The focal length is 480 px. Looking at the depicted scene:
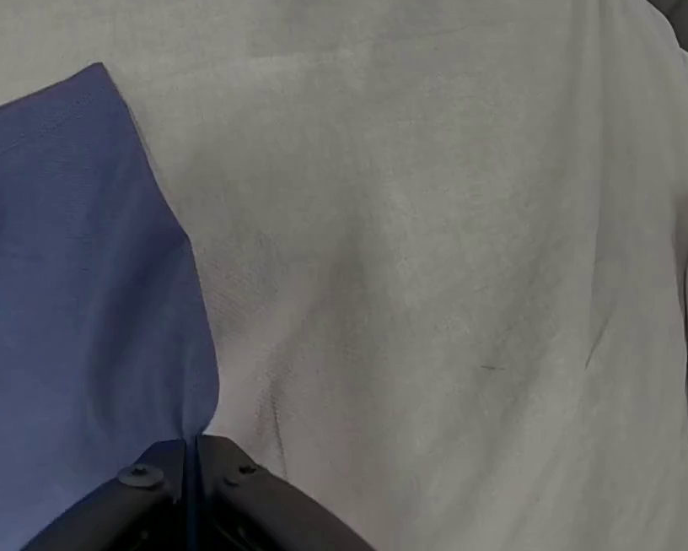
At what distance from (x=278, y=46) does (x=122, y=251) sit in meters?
0.12

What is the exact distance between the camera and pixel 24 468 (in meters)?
0.12

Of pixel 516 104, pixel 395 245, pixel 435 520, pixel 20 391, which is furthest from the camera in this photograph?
pixel 516 104

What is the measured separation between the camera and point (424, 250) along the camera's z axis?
0.607 ft

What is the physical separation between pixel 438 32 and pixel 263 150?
124 millimetres

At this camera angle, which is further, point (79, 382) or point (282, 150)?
point (282, 150)

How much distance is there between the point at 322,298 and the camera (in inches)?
6.64

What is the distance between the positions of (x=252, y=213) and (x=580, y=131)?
17.7 cm

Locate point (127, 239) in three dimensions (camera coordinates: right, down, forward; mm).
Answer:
(-71, -12, 148)

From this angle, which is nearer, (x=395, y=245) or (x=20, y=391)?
(x=20, y=391)

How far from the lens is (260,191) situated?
17.5 centimetres

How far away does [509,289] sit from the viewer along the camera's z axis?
0.19 m

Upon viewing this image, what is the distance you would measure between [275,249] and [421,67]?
0.12 meters

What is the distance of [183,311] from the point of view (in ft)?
0.48

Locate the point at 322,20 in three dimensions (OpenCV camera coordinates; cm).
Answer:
(-0.5, -12.3, 21.3)

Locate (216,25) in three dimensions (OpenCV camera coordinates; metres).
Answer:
(-0.054, -0.117, 0.198)

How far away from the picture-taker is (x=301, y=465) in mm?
150

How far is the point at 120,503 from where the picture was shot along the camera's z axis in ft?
0.24

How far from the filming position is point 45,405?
12.5cm

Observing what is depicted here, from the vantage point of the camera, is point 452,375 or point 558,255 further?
point 558,255

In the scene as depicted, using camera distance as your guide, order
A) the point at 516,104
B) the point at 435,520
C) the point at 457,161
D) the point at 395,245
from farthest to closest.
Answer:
the point at 516,104 → the point at 457,161 → the point at 395,245 → the point at 435,520

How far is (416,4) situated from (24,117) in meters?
0.21

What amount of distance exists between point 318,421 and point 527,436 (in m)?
0.08
